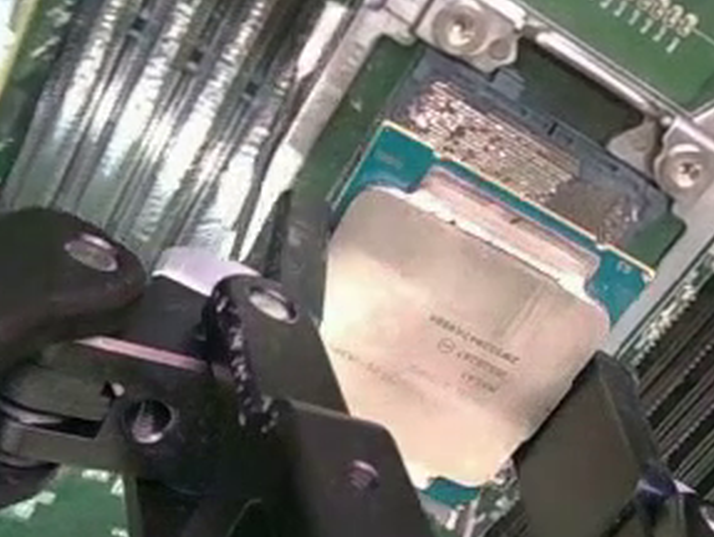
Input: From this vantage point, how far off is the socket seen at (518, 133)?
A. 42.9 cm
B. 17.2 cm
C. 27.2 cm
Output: B.
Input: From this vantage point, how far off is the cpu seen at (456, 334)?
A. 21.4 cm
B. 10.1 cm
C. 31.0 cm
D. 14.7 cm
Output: D.
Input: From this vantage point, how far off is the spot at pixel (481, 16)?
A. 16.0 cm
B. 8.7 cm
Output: A.
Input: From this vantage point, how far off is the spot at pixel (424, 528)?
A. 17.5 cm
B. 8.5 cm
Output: B.
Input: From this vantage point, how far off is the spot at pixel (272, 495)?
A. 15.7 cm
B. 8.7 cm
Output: B.
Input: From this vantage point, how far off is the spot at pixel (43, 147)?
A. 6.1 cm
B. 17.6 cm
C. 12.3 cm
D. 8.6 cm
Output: B.
